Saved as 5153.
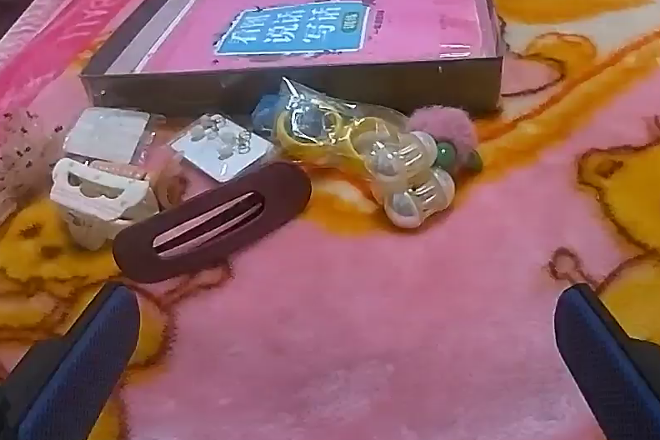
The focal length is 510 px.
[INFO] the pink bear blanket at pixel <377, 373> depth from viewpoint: 202 millimeters
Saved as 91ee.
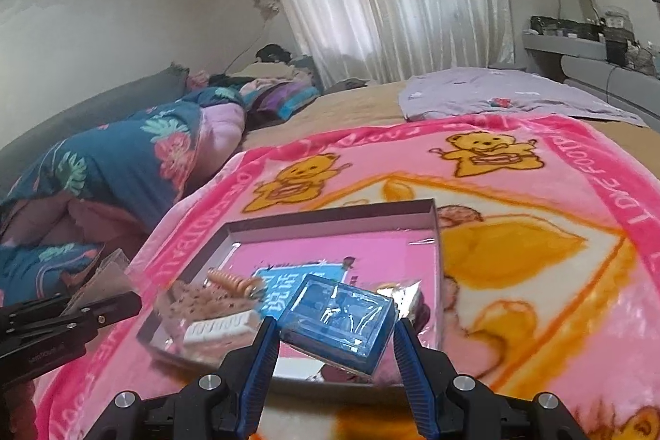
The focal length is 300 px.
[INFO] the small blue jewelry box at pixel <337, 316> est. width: 43 millimeters
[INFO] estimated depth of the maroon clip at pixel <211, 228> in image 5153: 244 millimeters
